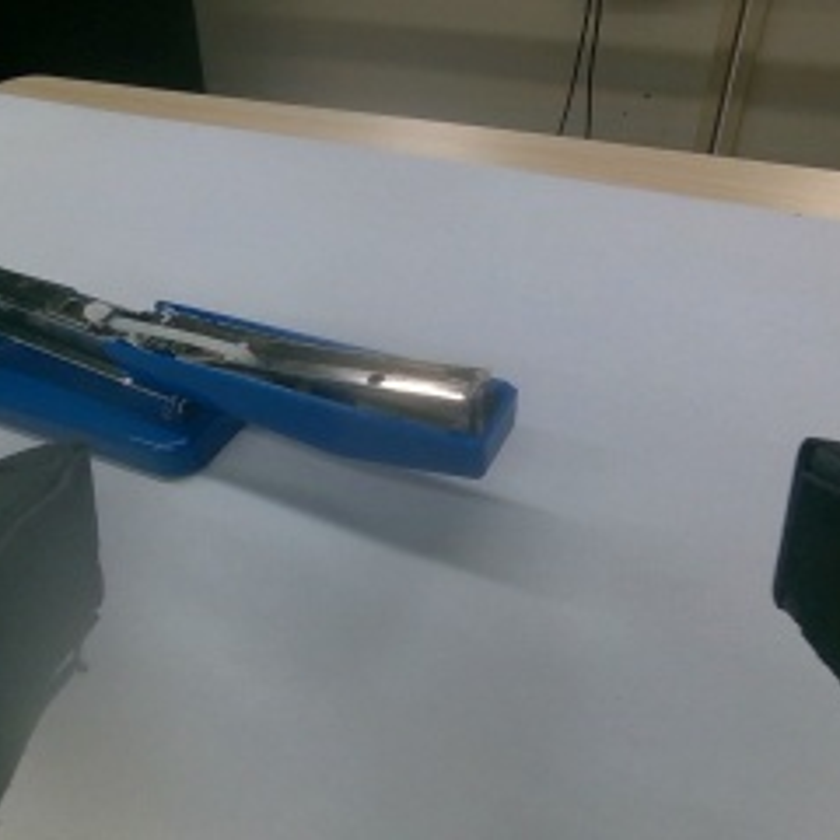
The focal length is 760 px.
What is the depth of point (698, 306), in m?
0.26
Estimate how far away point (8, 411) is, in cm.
23.1
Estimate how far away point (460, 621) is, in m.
0.17
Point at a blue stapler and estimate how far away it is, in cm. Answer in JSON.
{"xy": [141, 383], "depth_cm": 21.4}
